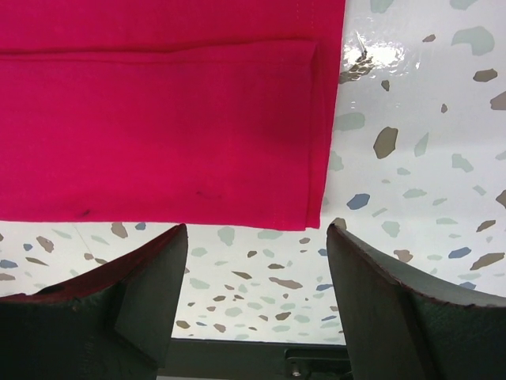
State the lateral offset of the red cloth at (185,111) with respect to the gripper tips.
A. left: 3.8 cm B. right: 3.8 cm
A
how far do the fingers have to go forward to get to the red cloth at (185,111)
A. 17.8 cm B. 10.2 cm C. 5.8 cm
C
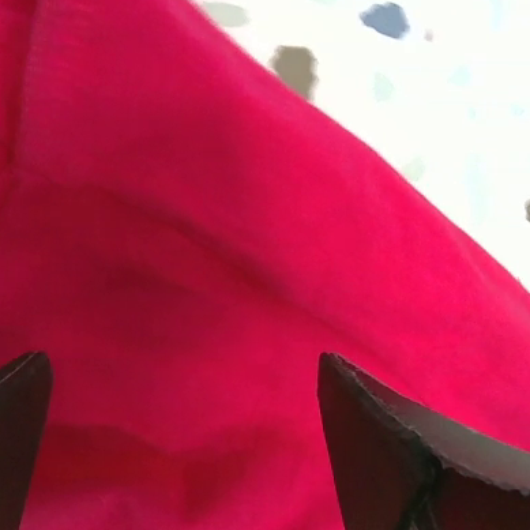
State the lateral offset of the red cloth at (138,210) with respect to the gripper tips.
left: 1.4 cm
how far do the fingers have to go forward to get to the red cloth at (138,210)
A. 2.5 cm B. 13.1 cm C. 4.3 cm D. 7.5 cm
C
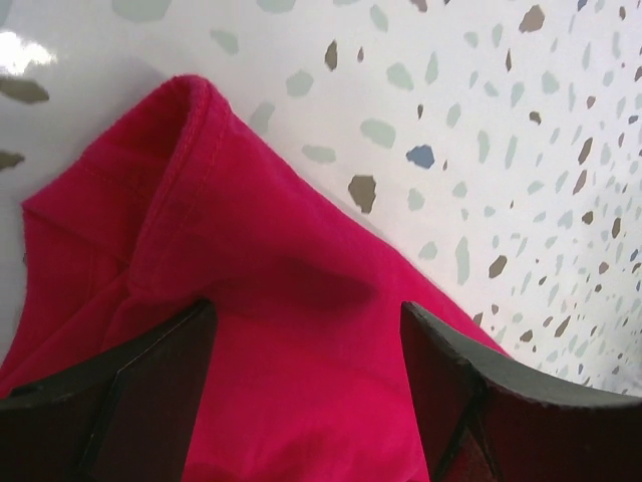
State the lateral offset of the red cloth at (177,210) with respect to the gripper tips.
A. right: 4.0 cm B. left: 4.0 cm
B
how far do the fingers have to go forward to get to the red cloth at (177,210)
A. 1.1 cm B. 2.3 cm
A
